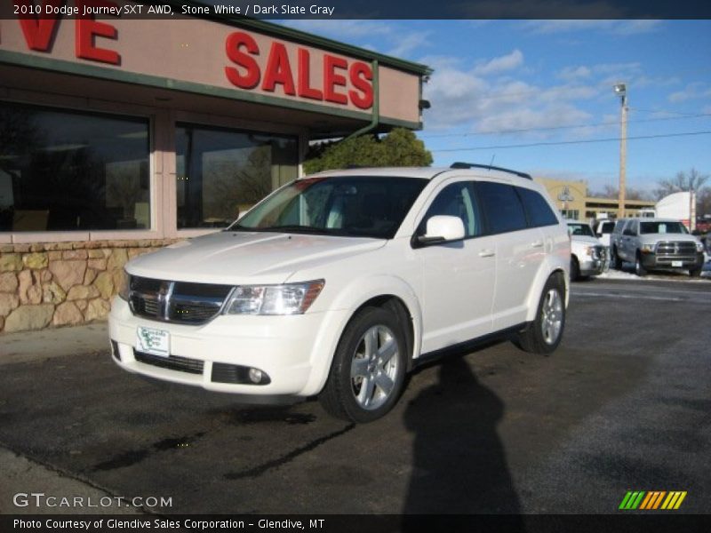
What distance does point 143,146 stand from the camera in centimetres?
984

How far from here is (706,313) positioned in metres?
10.9

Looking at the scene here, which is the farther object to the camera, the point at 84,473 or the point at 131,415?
the point at 131,415

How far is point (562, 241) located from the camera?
7469 mm

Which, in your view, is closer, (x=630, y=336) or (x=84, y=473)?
(x=84, y=473)

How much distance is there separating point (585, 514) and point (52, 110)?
8.02 metres

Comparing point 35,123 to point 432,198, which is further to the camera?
point 35,123

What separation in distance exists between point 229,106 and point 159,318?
5.92 metres

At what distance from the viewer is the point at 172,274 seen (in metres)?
4.55

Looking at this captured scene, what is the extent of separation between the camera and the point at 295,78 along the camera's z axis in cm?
997

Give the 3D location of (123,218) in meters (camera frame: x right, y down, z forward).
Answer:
(-3.23, -0.68, 9.72)

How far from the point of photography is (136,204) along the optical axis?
985 cm

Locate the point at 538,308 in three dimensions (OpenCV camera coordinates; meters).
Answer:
(1.82, 0.42, 6.94)

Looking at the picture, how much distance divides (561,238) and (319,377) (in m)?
4.05

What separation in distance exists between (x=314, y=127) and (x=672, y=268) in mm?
12821

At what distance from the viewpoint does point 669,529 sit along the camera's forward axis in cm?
336

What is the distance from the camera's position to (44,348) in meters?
7.40

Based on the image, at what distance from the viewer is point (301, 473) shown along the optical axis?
3992mm

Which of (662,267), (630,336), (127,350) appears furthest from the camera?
(662,267)

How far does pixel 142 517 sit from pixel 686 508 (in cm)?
274

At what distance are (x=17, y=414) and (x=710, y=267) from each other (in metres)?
22.7

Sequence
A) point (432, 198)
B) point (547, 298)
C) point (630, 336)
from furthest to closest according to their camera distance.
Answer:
point (630, 336), point (547, 298), point (432, 198)

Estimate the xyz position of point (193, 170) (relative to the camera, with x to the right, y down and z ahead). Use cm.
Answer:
(-246, -146, 1055)
